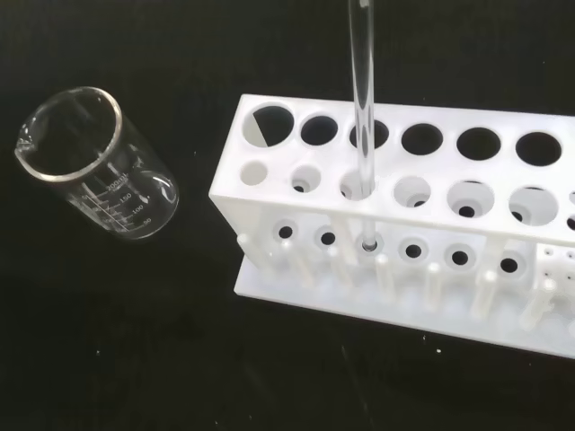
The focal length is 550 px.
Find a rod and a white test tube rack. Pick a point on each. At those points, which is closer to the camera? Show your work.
Rod: at (366, 145), depth: about 24.8 cm
White test tube rack: at (472, 260), depth: about 34.3 cm
Depths: 24.8 < 34.3
Closer: rod
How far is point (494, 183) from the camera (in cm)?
27.1
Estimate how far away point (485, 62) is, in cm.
41.5
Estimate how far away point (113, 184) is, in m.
0.343
